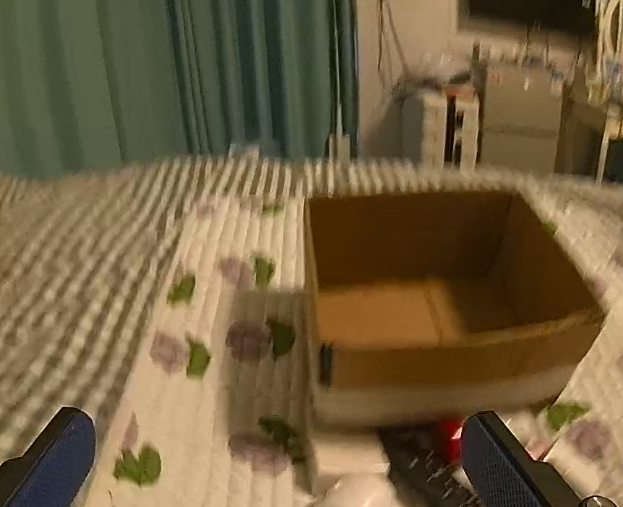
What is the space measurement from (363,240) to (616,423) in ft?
0.978

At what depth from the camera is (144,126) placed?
1.760 meters

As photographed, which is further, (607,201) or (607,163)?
(607,163)

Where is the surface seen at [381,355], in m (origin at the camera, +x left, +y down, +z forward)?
(-0.043, 0.061, 0.263)

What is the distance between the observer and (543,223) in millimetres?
375

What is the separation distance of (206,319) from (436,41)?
2.084 metres

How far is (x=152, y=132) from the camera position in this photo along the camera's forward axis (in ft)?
6.056

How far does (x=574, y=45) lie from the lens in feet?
6.165

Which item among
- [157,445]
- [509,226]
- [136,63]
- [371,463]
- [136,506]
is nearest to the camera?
[136,506]

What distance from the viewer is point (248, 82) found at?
221.2cm

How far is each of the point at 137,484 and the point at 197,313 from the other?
0.207 meters

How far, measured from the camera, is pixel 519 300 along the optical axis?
1.369 feet

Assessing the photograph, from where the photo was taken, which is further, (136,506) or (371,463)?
(371,463)

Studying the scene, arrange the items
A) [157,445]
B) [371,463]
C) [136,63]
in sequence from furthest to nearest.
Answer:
1. [136,63]
2. [371,463]
3. [157,445]

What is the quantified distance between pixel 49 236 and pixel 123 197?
0.482 feet

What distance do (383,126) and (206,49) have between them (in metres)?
1.004

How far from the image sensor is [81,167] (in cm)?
128.9

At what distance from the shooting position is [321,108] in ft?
7.406

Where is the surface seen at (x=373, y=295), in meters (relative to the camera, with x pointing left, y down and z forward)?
(-0.064, 0.043, 0.455)

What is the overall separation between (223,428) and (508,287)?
321 millimetres

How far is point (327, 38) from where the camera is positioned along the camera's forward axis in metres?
2.097

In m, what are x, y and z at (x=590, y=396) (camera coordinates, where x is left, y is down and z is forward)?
(-0.258, 0.124, 0.333)
